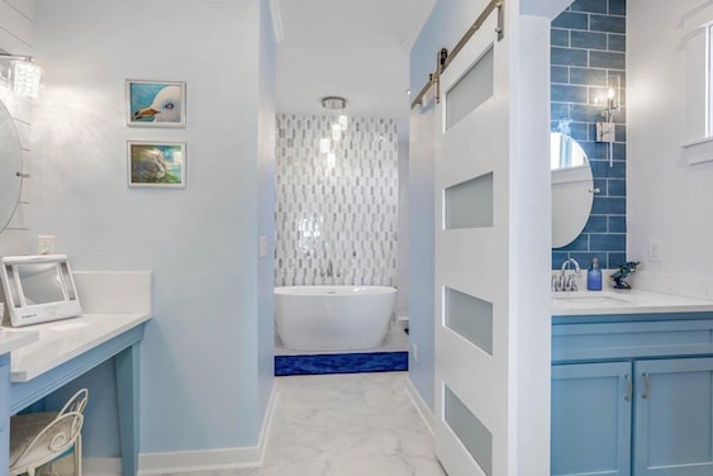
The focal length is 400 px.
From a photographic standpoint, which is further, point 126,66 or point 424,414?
point 424,414

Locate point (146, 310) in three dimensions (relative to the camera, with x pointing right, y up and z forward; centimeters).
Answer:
(-104, -36, 201)

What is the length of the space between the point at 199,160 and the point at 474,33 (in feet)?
4.62

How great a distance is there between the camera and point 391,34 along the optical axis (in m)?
2.93

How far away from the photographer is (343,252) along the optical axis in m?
5.18

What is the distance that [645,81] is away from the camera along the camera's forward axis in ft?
7.28

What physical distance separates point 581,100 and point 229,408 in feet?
8.31

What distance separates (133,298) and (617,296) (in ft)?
7.86

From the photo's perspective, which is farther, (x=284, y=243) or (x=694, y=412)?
(x=284, y=243)

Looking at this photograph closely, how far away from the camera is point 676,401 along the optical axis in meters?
1.69

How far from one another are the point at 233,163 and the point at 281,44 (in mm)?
1547

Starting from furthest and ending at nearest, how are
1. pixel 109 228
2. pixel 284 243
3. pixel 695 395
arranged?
pixel 284 243 > pixel 109 228 > pixel 695 395

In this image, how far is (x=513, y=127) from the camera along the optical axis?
132cm

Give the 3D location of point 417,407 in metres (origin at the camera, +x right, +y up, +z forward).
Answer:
(0.42, -1.17, 2.78)

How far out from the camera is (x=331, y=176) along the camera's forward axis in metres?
5.16

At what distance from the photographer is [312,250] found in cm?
512

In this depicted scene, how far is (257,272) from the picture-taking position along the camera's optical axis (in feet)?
6.96

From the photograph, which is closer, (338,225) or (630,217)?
(630,217)

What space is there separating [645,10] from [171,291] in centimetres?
296

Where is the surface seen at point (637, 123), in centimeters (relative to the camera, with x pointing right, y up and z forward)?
(158, 64, 226)

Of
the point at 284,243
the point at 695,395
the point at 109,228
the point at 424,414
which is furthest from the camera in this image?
the point at 284,243

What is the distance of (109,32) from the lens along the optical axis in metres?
2.03

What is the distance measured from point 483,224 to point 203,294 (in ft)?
4.60
